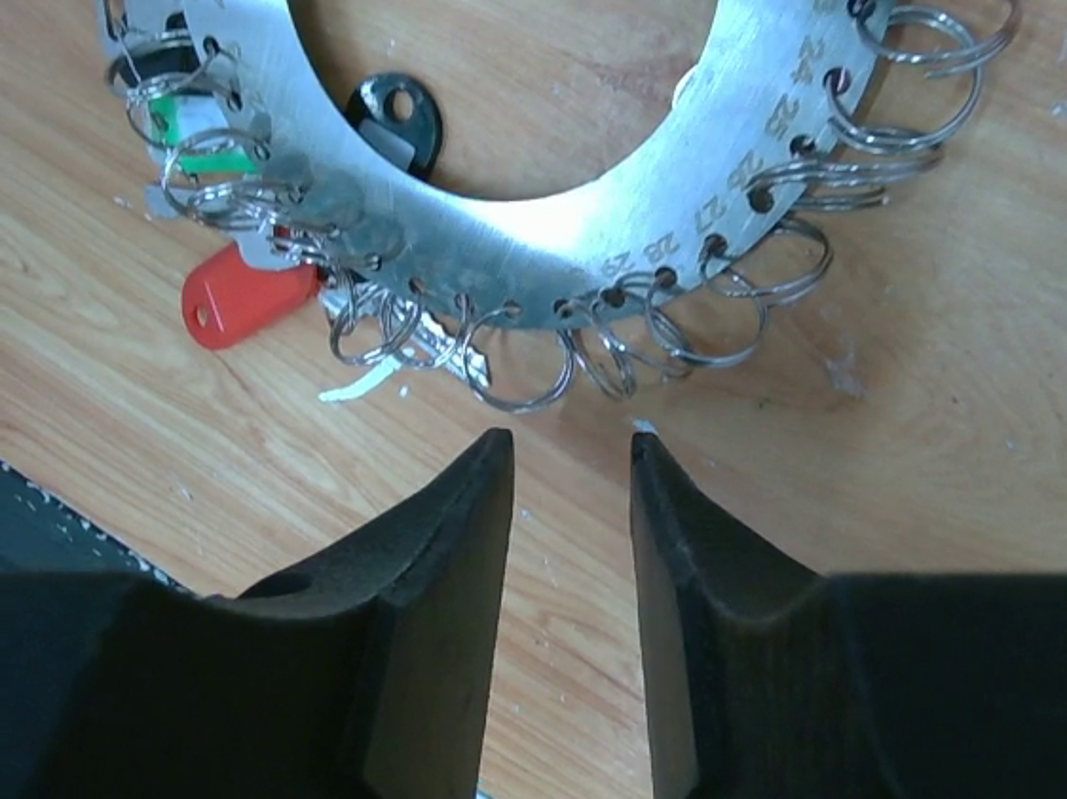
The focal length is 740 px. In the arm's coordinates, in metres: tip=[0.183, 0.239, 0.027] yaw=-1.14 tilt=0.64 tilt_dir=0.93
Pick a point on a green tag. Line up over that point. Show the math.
Green tag: pixel (200, 122)
Where the gripper would land: (597, 420)
Gap right in the picture ≈ -0.091 m
Gap up in the picture ≈ 0.063 m
Picture right, in the arm's axes = (cos(yaw), sin(yaw)) = (cos(-1.14), sin(-1.14)) = (0.418, -0.909)
Picture up, in the arm's axes = (-sin(yaw), cos(yaw)) = (0.909, 0.418)
Move = gap right × picture right + gap up × picture up = -0.091 × (0.418, -0.909) + 0.063 × (0.909, 0.418) = (0.019, 0.109) m
New position = tip + move = (0.183, 0.239) + (0.019, 0.109) = (0.202, 0.348) m
Length of the move = √(0.019² + 0.109²) = 0.111 m
Lined up before moving (within 0.02 m)? 0.111 ≥ 0.02, so no
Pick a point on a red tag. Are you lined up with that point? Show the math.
Red tag: pixel (247, 298)
Where the gripper would land: (597, 420)
Gap right in the picture ≈ -0.088 m
Gap up in the picture ≈ 0.023 m
Picture right, in the arm's axes = (cos(yaw), sin(yaw)) = (cos(-1.14), sin(-1.14)) = (0.418, -0.909)
Picture up, in the arm's axes = (-sin(yaw), cos(yaw)) = (0.909, 0.418)
Move = gap right × picture right + gap up × picture up = -0.088 × (0.418, -0.909) + 0.023 × (0.909, 0.418) = (-0.016, 0.090) m
New position = tip + move = (0.183, 0.239) + (-0.016, 0.090) = (0.167, 0.329) m
Length of the move = √((-0.016)² + 0.090²) = 0.091 m
Lined up (within 0.02 m)? 0.091 ≥ 0.02, so no
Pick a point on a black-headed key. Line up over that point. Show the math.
Black-headed key: pixel (403, 116)
Where the gripper would land: (597, 420)
Gap right in the picture ≈ -0.042 m
Gap up in the picture ≈ 0.064 m
Picture right, in the arm's axes = (cos(yaw), sin(yaw)) = (cos(-1.14), sin(-1.14)) = (0.418, -0.909)
Picture up, in the arm's axes = (-sin(yaw), cos(yaw)) = (0.909, 0.418)
Move = gap right × picture right + gap up × picture up = -0.042 × (0.418, -0.909) + 0.064 × (0.909, 0.418) = (0.041, 0.065) m
New position = tip + move = (0.183, 0.239) + (0.041, 0.065) = (0.224, 0.304) m
Length of the move = √(0.041² + 0.065²) = 0.077 m
Lined up before moving (within 0.02 m)? 0.077 ≥ 0.02, so no
